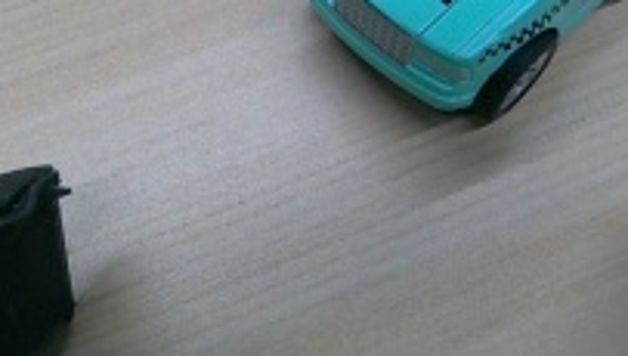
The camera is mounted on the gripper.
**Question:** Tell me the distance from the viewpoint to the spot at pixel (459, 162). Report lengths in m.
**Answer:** Approximately 0.112 metres.

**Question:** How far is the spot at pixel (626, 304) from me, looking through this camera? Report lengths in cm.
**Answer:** 10.3 centimetres, roughly.

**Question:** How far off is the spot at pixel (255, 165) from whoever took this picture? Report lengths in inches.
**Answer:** About 4.4 inches.

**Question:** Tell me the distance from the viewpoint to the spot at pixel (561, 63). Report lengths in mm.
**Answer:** 120 millimetres, roughly.

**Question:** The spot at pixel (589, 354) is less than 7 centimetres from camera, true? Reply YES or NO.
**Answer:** NO.

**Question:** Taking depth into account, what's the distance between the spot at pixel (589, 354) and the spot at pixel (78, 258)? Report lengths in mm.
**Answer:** Roughly 80 millimetres.

